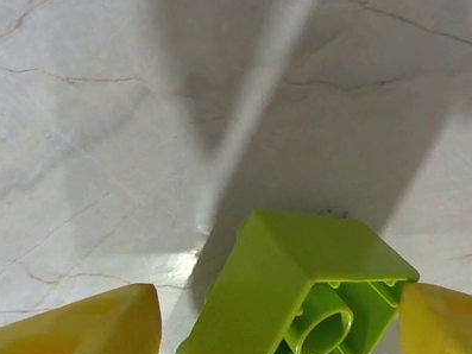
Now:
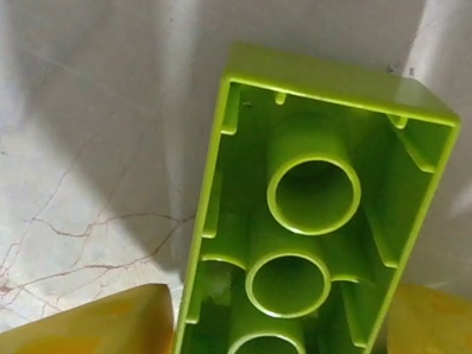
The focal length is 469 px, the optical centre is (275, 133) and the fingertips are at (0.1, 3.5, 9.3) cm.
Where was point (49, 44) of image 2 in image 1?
[74, 131]
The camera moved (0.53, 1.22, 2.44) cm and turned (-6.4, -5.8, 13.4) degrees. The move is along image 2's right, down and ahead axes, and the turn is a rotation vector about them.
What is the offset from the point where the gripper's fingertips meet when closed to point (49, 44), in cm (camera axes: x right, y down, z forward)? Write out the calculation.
Match in image 1: (74, 131)
Lens distortion: small
With the camera's turn undone = (74, 131) rotated by (6.4, 5.8, -13.4) degrees = (126, 120)
Shift in x = 126 - 49 = 77 px
Pixels from centre = 126 - 275 = -149 px
Depth = (focal length · move right - pixels from centre · move ahead) / shift = (469 · 0.53 - (-149) · 2.44) / 77 = (248.57 - (-363.56)) / 77 = 612.13 / 77 = 7.9 cm
Right of the camera = (x - centre x) · depth / focal length = (49 - 275) · 7.9 / 469 = -3.8 cm
Down from the camera = (y - centre y) · depth / focal length = (44 - 133) · 7.9 / 469 = -1.5 cm
From the fingertips = (right, down, depth) - fingertips = (-3.8, -1.5, 7.9) - (0.1, 3.5, 9.3) = (-3.9, -5.0, -1.4) cm
If I closed now, would that point be between the fingertips? no
